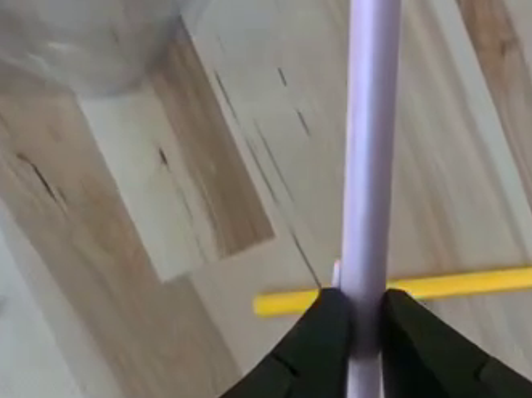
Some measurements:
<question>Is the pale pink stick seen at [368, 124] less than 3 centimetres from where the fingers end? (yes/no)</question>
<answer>No.</answer>
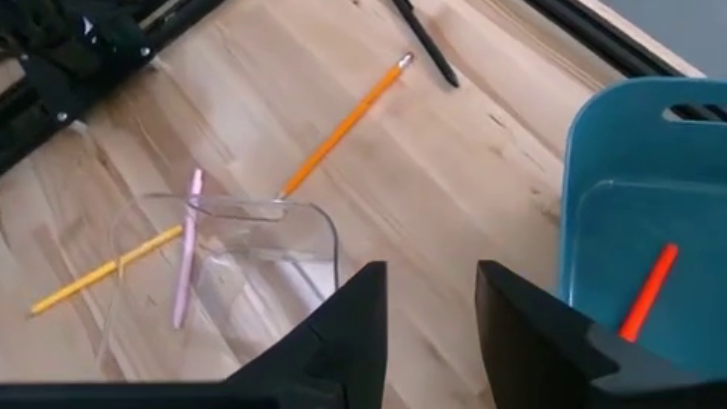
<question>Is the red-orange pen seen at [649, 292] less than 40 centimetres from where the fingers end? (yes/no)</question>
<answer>Yes.</answer>
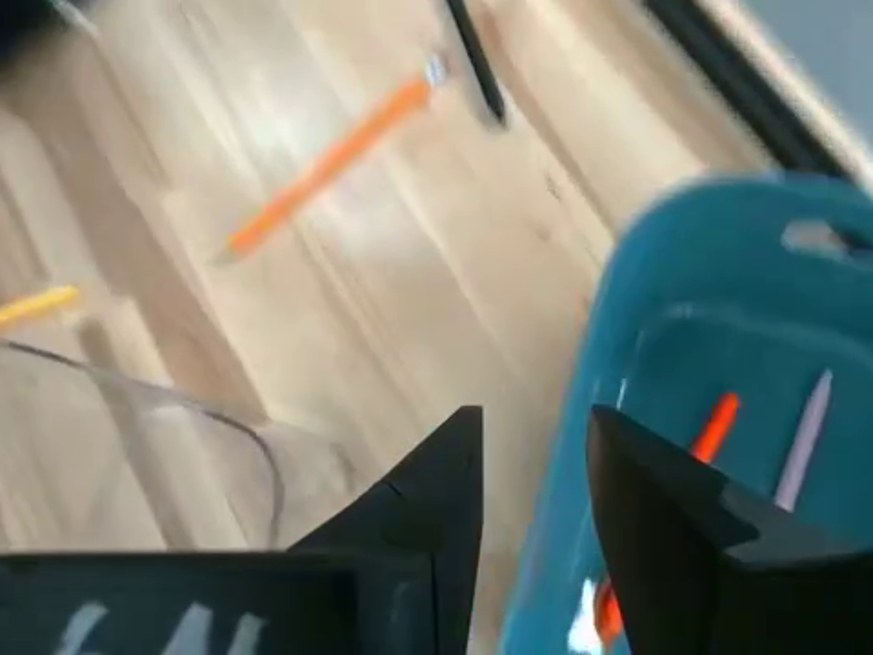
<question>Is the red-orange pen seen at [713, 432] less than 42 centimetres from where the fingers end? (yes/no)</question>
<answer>Yes.</answer>
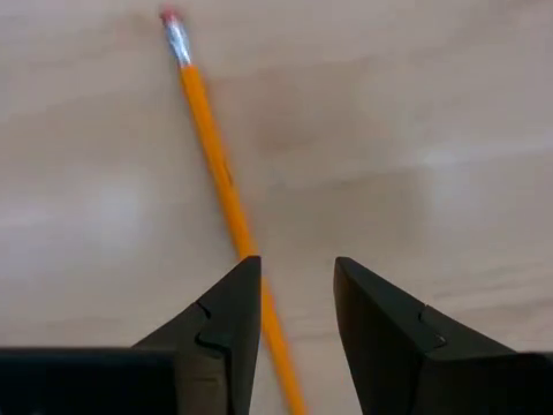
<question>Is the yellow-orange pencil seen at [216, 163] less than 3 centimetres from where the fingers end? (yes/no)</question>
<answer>No.</answer>
